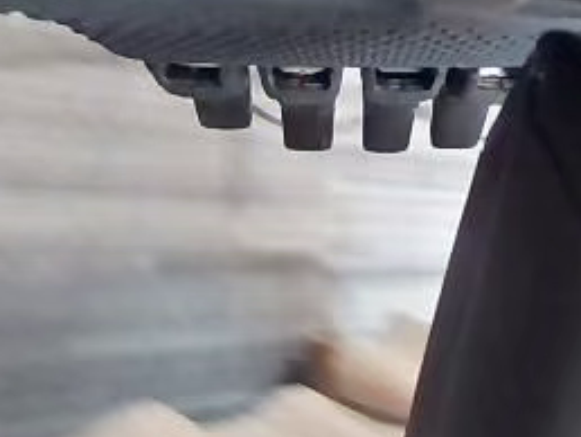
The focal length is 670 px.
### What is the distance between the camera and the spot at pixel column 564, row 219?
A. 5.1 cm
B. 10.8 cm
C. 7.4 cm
A. 5.1 cm

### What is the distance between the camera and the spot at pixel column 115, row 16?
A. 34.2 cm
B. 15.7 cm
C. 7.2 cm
C. 7.2 cm

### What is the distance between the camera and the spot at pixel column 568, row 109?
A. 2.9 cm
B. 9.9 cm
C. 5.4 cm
C. 5.4 cm

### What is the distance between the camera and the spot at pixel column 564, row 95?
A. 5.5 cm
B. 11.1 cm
A. 5.5 cm

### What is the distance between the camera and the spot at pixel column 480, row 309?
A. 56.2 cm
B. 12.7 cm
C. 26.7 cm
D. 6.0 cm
D. 6.0 cm

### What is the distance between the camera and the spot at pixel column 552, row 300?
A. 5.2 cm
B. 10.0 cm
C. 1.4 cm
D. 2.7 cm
A. 5.2 cm

